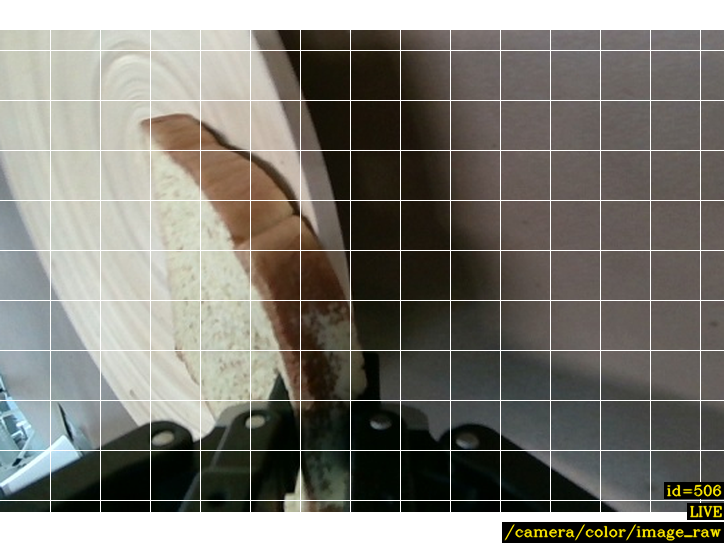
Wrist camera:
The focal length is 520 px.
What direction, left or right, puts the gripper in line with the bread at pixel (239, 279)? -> left
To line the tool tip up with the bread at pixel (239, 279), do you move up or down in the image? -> up
